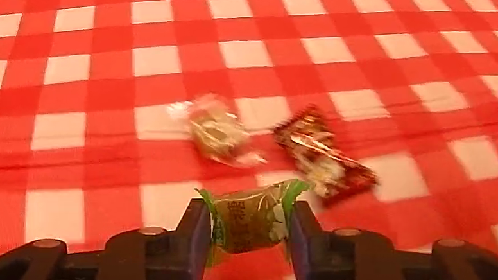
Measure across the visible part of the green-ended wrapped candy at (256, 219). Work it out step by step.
Real size ≈ 1.9 cm
Edge pixels: (253, 189), (260, 248)
Size in pixels = √((260 − 253)² + (248 − 189)²) = 59 px
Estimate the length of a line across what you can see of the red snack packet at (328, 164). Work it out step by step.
Real size ≈ 5.0 cm
Edge pixels: (287, 119), (355, 194)
Size in pixels = √((355 − 287)² + (194 − 119)²) = 101 px
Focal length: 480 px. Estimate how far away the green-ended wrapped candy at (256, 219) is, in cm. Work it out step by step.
Distance from the camera = focal length × real size ÷ size in pixels = 480 × 1.9 ÷ 59 = 15.5 cm
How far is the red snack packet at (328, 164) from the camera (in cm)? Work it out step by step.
Distance from the camera = focal length × real size ÷ size in pixels = 480 × 5.0 ÷ 101 = 23.8 cm
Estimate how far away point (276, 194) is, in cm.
14.5
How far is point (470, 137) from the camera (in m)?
0.253
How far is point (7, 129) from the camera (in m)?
0.231
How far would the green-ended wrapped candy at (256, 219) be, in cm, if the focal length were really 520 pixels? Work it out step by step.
Distance from the camera = focal length × real size ÷ size in pixels = 520 × 1.9 ÷ 59 = 16.7 cm
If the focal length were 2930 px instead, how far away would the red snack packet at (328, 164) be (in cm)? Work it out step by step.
Distance from the camera = focal length × real size ÷ size in pixels = 2930 × 5.0 ÷ 101 = 145.0 cm
